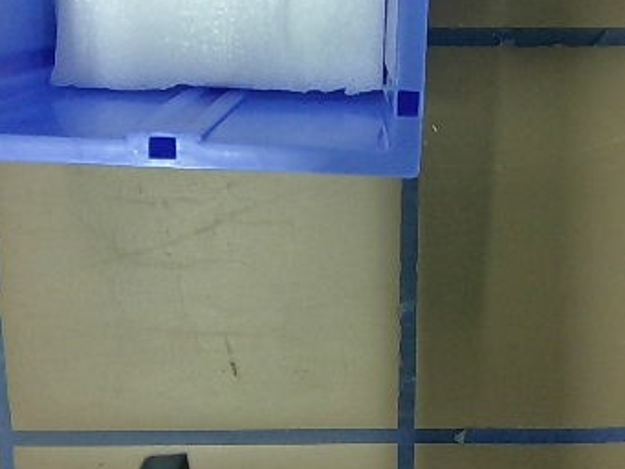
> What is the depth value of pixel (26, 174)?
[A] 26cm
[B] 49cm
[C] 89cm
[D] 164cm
[B]
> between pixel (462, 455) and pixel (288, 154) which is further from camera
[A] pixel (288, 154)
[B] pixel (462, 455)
[B]
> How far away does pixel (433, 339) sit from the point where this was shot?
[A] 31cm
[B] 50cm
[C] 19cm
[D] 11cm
[B]
